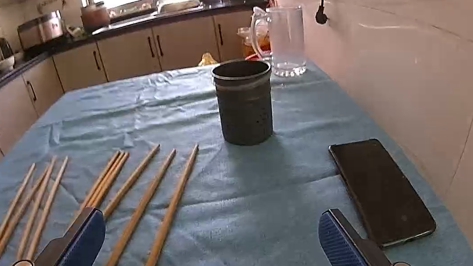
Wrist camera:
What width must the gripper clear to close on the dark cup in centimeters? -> 7.1 centimetres.
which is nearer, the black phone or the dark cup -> The black phone.
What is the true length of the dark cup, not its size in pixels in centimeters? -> 12.4 centimetres.
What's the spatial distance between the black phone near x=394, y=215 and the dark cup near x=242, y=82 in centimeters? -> 23.0 centimetres.
